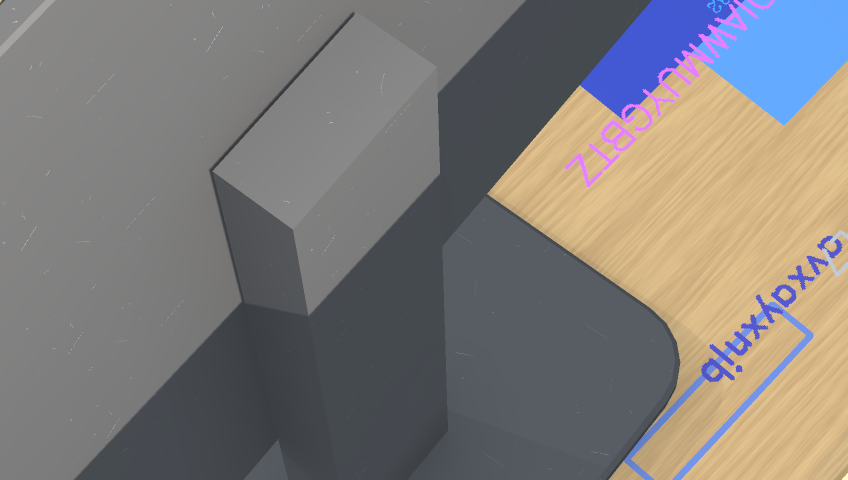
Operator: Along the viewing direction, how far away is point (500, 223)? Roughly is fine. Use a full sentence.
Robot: The picture puts point (500, 223) at a depth of 822 millimetres.
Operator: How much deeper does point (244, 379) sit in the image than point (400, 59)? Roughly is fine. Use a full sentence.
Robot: Subtracting the depth of point (400, 59) from that of point (244, 379) gives 109 millimetres.
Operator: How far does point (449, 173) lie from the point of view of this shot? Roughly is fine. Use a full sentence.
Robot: The depth of point (449, 173) is 702 millimetres.
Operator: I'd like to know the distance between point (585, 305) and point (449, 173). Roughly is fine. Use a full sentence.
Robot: A straight line from point (585, 305) to point (449, 173) would be 126 millimetres long.
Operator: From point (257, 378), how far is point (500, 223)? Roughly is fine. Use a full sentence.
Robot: A string stretched from point (257, 378) to point (500, 223) would measure 183 millimetres.
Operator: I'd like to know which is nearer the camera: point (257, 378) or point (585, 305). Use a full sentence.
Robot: Measured from the camera, the closer of point (257, 378) and point (585, 305) is point (257, 378).
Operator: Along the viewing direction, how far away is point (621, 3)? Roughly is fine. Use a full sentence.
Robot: From the lens, point (621, 3) is about 751 millimetres away.
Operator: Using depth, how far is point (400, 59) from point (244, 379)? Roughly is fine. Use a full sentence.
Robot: The direct distance between point (400, 59) and point (244, 379) works out to 146 millimetres.
